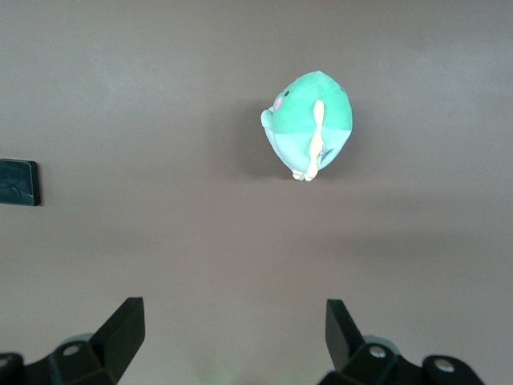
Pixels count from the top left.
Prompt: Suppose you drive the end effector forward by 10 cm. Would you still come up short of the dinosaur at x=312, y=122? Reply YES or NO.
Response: YES.

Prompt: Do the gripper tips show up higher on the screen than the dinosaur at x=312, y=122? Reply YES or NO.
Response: NO.

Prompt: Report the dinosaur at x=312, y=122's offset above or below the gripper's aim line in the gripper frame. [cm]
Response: 12.0 cm up.

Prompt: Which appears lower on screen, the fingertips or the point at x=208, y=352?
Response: The point at x=208, y=352.

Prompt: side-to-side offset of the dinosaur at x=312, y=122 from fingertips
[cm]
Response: 7.6 cm to the right.

